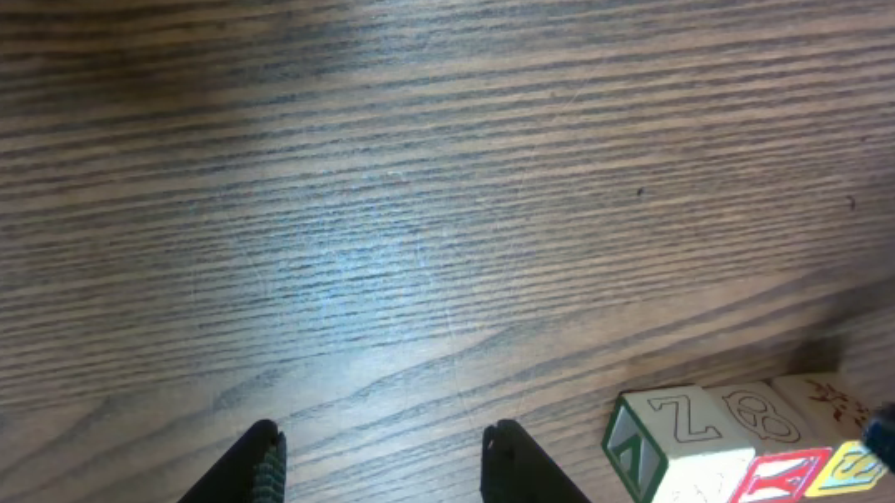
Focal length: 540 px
[INFO] the cream-faced block at <792, 458> lateral side vs the fingertips: right
[INFO] alignment offset from the tool axis to the small wooden block at <677, 448>: 10 cm to the right, 6 cm down
[INFO] fingertip plane to the small wooden block at <677, 448>: 6 cm
